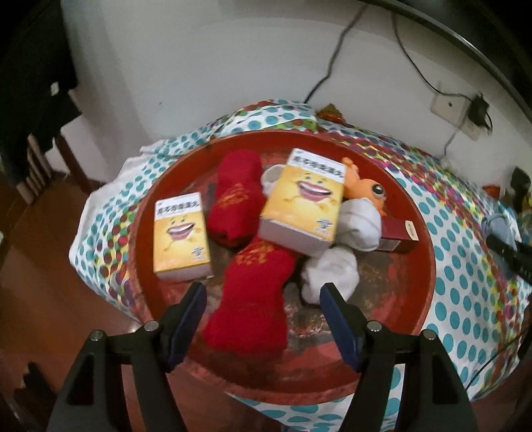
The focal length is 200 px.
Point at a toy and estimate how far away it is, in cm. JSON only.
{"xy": [357, 188], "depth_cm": 20.7}
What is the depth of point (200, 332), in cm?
15.3
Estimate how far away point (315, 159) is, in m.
0.17
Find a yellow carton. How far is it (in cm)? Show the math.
Position in the image: (302, 209)
Endpoints: (272, 190), (338, 214)
Size in the image = √((338 - 272)² + (214 - 190)²) = 70 px
True size ≈ 5.0 cm
Depth = focal length · true size / size in the image = 200 · 5.0 / 70 = 14.3 cm
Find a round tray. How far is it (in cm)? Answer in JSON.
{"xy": [394, 290], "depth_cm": 17.7}
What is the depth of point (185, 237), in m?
0.17
